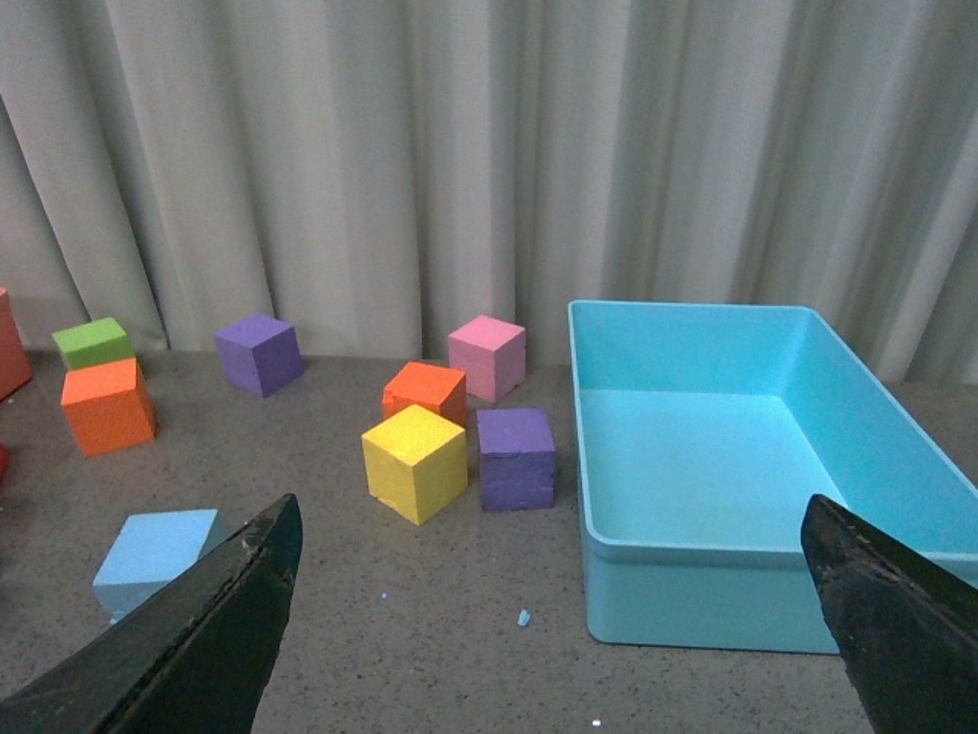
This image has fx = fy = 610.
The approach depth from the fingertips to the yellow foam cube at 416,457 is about 282 mm.
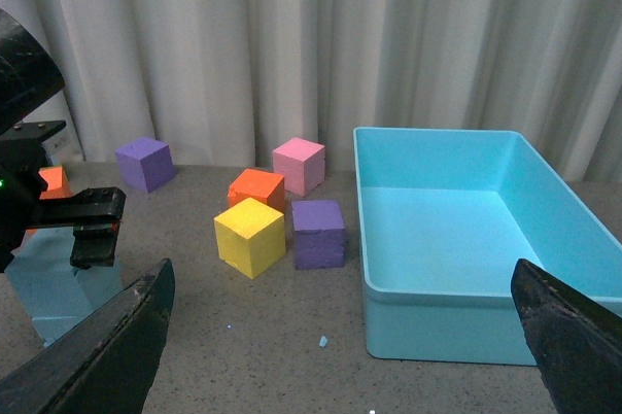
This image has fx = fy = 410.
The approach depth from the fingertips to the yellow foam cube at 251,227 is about 294 mm.
